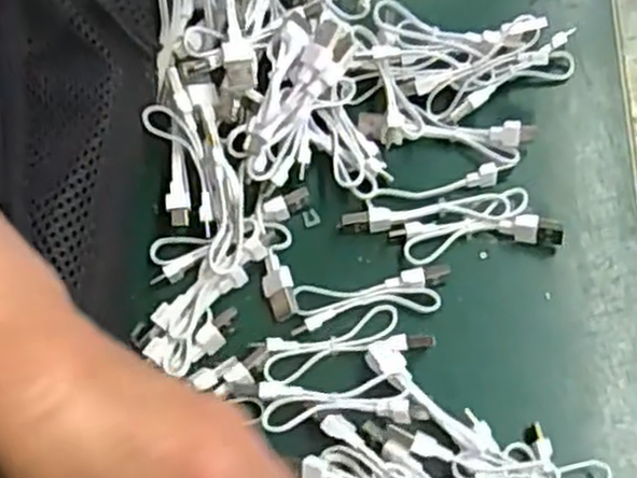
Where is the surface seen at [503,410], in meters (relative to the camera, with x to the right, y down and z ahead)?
(0.081, 0.075, 0.358)

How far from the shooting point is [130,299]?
14.48 inches

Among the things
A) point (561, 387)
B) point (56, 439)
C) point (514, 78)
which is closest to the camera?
point (56, 439)

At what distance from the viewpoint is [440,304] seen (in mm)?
372

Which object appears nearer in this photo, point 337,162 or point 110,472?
point 110,472

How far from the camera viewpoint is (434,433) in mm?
344

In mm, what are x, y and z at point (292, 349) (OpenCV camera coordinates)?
(-11, 49, 363)

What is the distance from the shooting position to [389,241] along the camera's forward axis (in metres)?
0.39

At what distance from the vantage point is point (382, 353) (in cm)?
35.1

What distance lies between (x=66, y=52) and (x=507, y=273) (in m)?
0.22

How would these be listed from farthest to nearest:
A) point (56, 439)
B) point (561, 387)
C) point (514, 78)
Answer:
point (514, 78) → point (561, 387) → point (56, 439)

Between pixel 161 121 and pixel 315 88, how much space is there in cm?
7.4

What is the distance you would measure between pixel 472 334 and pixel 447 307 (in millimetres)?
16

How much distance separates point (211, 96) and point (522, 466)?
216 millimetres

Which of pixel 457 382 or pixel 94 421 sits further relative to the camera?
pixel 457 382

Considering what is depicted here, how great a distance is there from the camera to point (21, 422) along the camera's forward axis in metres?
0.24

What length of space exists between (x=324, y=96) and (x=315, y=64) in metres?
0.02

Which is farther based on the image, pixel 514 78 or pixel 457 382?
pixel 514 78

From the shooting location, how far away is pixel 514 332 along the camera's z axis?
0.37m

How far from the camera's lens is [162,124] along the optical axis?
0.40 meters

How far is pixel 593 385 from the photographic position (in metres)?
0.36

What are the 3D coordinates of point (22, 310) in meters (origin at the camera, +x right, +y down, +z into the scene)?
(-0.094, 0.023, 0.263)

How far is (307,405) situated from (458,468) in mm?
68
